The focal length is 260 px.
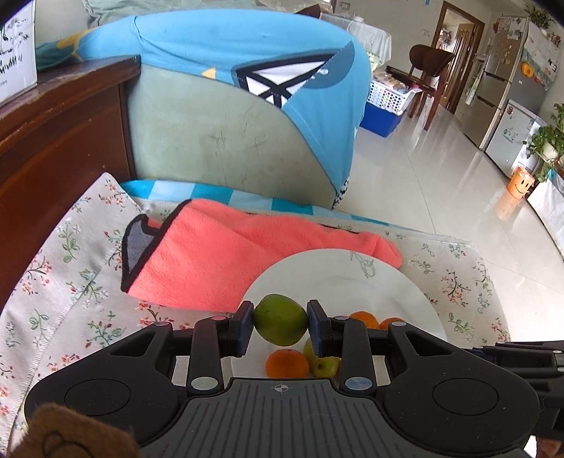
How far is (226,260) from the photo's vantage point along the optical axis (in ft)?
0.77

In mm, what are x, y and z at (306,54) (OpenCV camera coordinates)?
(25, -203, 229)

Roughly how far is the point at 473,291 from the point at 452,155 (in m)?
1.99

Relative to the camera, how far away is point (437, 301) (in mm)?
272

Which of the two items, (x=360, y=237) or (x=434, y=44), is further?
(x=434, y=44)

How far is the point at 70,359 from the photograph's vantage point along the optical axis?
157mm

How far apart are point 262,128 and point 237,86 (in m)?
0.06

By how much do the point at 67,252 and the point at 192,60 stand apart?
25.7 centimetres

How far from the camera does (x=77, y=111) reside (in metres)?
0.19

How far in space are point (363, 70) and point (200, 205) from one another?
0.24m

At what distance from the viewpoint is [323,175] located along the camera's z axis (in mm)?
334

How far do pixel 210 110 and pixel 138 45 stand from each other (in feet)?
0.49

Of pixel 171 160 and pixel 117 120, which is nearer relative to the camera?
pixel 117 120

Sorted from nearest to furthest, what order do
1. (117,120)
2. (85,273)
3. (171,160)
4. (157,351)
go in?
(157,351), (85,273), (117,120), (171,160)

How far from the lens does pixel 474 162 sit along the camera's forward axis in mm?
1807

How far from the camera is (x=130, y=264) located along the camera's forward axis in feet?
0.78

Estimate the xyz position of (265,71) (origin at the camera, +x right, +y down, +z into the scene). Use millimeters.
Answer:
(-19, -191, 246)

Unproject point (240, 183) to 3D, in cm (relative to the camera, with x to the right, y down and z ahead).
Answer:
(-6.0, -8.6, 36.2)

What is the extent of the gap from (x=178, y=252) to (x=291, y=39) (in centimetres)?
24.8

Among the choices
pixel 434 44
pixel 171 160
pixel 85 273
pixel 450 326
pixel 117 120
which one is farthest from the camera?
pixel 434 44

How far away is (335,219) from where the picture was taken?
34.2 centimetres

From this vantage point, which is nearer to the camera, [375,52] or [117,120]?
[117,120]

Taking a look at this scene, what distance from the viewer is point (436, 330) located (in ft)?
0.73
